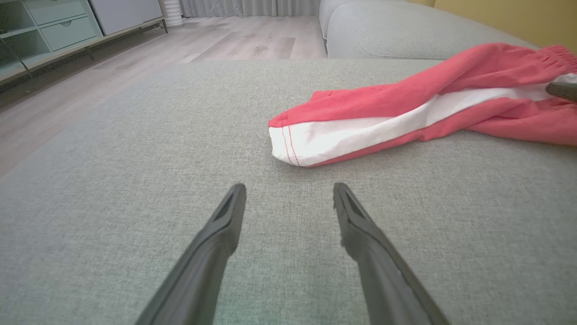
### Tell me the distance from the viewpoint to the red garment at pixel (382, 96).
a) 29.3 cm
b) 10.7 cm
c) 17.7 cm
c

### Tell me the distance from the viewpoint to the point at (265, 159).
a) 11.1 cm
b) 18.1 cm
b

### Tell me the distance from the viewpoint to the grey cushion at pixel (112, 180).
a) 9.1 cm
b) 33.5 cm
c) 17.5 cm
c

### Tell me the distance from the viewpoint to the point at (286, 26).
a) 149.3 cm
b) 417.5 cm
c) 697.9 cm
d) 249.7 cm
d

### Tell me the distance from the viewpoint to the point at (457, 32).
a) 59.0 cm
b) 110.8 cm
a

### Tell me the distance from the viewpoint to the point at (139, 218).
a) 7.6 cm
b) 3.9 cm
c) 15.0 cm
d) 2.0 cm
c

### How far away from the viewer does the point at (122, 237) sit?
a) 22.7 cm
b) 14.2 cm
b

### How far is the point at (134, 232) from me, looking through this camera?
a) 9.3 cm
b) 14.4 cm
b

